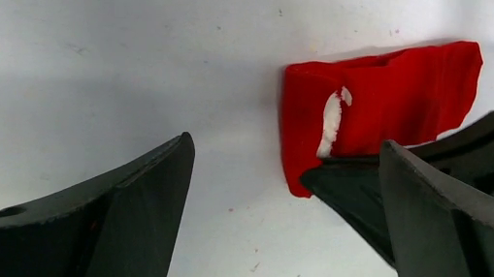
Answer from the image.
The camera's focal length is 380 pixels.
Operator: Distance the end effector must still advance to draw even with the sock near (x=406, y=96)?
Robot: Around 9.6 cm forward.
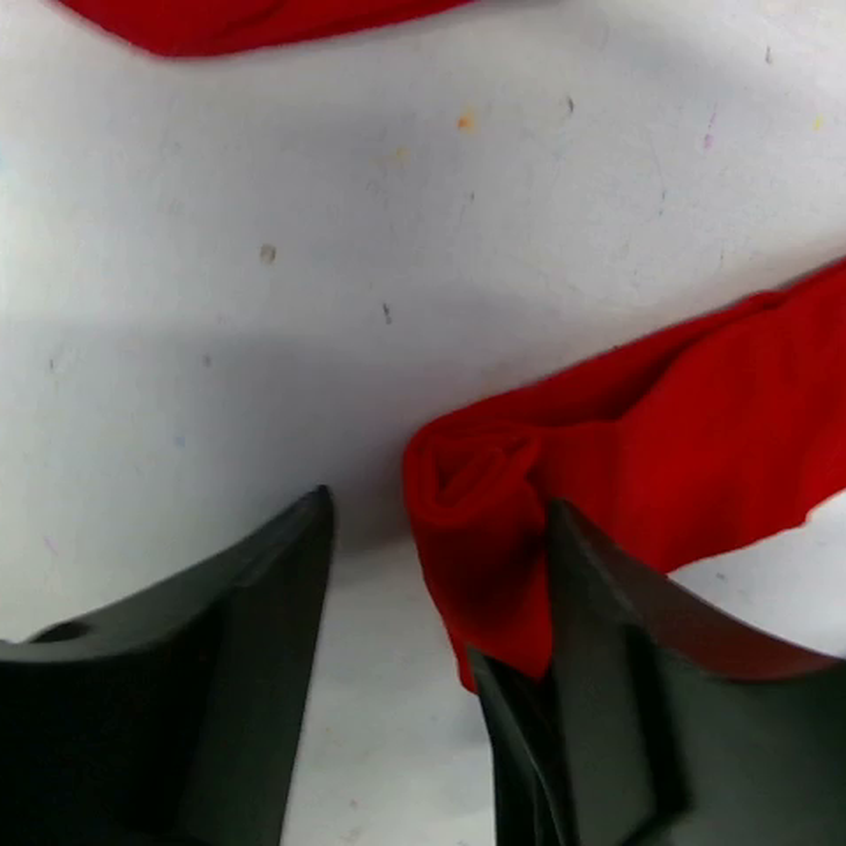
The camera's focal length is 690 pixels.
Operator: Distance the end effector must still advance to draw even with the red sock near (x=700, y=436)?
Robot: Around 3.1 cm forward.
